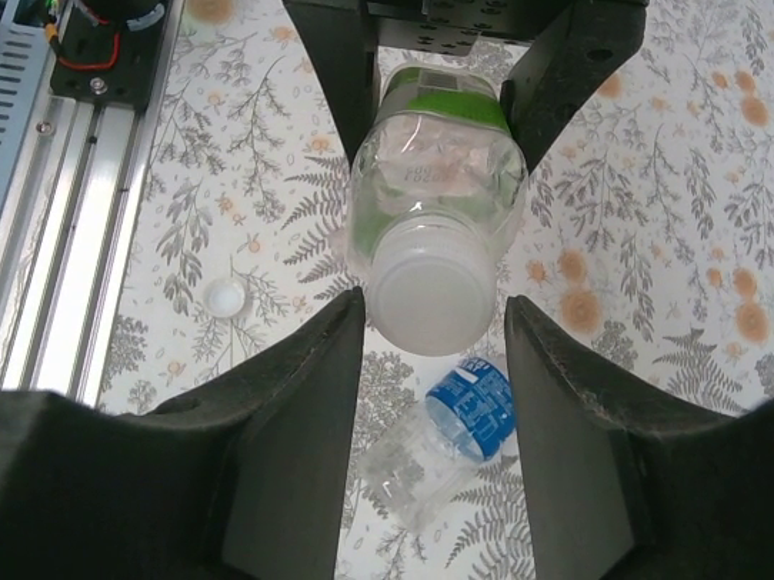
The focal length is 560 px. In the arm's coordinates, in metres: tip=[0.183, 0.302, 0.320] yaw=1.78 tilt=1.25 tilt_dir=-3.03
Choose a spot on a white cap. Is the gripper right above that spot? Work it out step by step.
White cap: pixel (426, 293)
Spot straight below the gripper: (433, 307)
Gap right in the picture: about -0.005 m
Gap up in the picture: about 0.000 m
Picture right, in the arm's axes = (cos(yaw), sin(yaw)) = (cos(1.78), sin(1.78)) = (-0.208, 0.978)
Picture up, in the arm's axes = (-sin(yaw), cos(yaw)) = (-0.978, -0.208)
Move = gap right * picture right + gap up * picture up = -0.005 * (-0.208, 0.978) + 0.000 * (-0.978, -0.208) = (0.001, -0.005) m
Target = tip + move = (0.183, 0.302) + (0.001, -0.005) = (0.184, 0.297) m
Distance to move = sqrt(0.001^2 + (-0.005)^2) = 0.005 m
Lined up (within 0.02 m)? 0.005 < 0.02, so yes
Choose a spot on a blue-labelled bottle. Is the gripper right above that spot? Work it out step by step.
Blue-labelled bottle: pixel (469, 413)
Spot straight below the gripper: (433, 307)
Gap right in the picture: about 0.101 m
Gap up in the picture: about -0.011 m
Picture right, in the arm's axes = (cos(yaw), sin(yaw)) = (cos(1.78), sin(1.78)) = (-0.208, 0.978)
Picture up, in the arm's axes = (-sin(yaw), cos(yaw)) = (-0.978, -0.208)
Move = gap right * picture right + gap up * picture up = 0.101 * (-0.208, 0.978) + (-0.011) * (-0.978, -0.208) = (-0.010, 0.101) m
Target = tip + move = (0.183, 0.302) + (-0.010, 0.101) = (0.173, 0.403) m
Distance to move = sqrt((-0.010)^2 + 0.101^2) = 0.101 m
Lined up (within 0.02 m)? 0.101 >= 0.02, so no
